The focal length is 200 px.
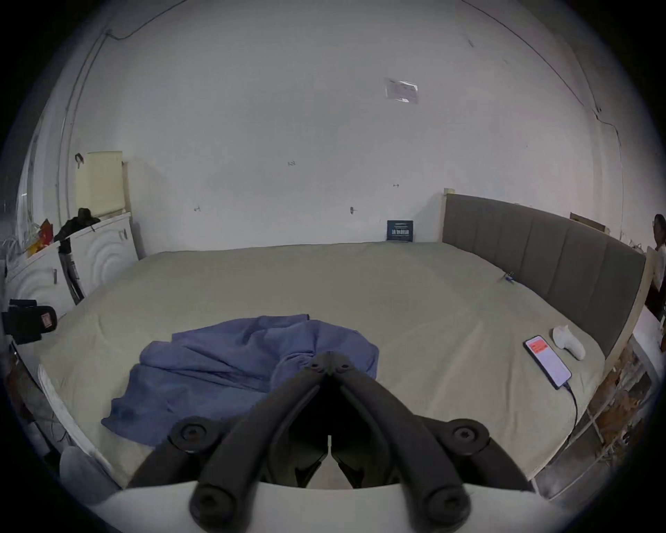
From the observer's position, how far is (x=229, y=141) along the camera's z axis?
89.7 centimetres

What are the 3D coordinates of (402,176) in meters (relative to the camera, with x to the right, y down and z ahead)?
(0.416, -0.541, 1.059)

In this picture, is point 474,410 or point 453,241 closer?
point 474,410

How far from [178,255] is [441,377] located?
4.594 feet

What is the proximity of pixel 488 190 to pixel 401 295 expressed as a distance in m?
1.290

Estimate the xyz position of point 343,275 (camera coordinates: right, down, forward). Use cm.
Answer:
(3.7, 2.8, 70.2)

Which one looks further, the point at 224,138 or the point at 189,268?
the point at 224,138

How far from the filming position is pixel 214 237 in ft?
3.623

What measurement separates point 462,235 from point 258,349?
1052 mm

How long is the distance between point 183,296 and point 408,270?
820 millimetres

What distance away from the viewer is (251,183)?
1011mm

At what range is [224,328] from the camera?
0.390 m

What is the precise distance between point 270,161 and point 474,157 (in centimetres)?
135.2

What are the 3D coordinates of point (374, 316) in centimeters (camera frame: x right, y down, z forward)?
(10.2, 12.4, 47.2)

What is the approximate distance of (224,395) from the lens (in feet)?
0.760

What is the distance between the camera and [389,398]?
63 millimetres

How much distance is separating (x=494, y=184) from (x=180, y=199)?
2.238 meters

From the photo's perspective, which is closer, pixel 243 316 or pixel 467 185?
pixel 243 316

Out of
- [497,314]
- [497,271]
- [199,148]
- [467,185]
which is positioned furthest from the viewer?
[467,185]

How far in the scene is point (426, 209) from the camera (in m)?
1.142

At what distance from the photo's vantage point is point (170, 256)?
3.231 feet

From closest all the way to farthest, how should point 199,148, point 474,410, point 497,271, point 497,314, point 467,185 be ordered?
point 474,410, point 497,314, point 497,271, point 199,148, point 467,185

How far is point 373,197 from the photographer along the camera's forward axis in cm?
109.7
